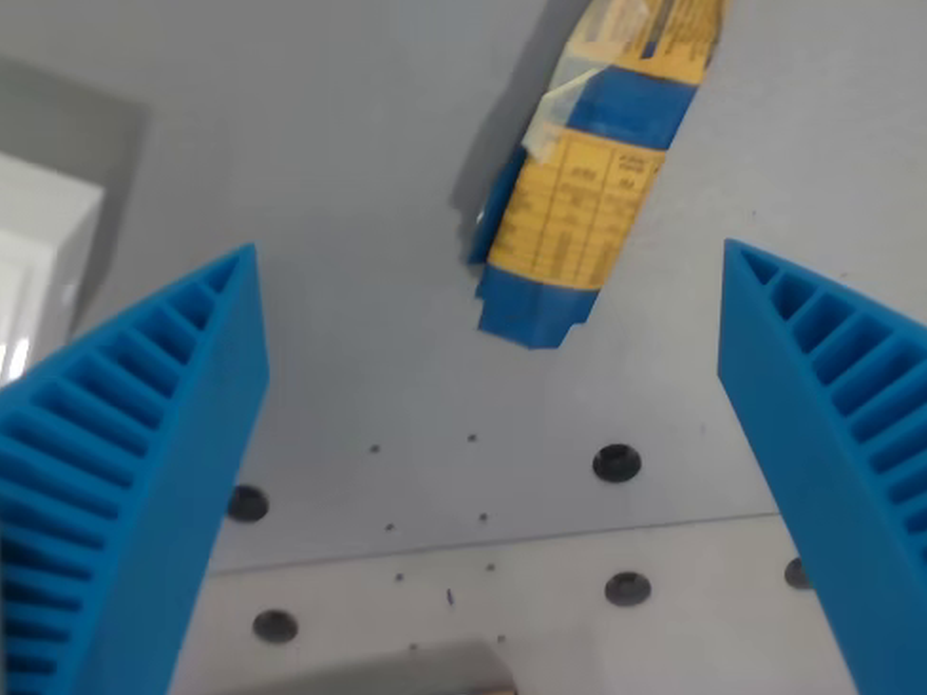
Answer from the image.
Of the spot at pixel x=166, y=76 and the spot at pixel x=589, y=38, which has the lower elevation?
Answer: The spot at pixel x=166, y=76
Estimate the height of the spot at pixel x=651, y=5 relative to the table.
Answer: 0.029 m
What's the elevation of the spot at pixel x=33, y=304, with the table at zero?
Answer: 0.045 m
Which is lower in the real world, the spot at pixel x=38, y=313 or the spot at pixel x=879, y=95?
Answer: The spot at pixel x=879, y=95
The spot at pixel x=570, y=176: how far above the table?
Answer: 0.028 m
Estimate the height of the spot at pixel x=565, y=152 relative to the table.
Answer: 0.026 m
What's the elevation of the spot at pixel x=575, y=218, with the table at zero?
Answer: 0.030 m
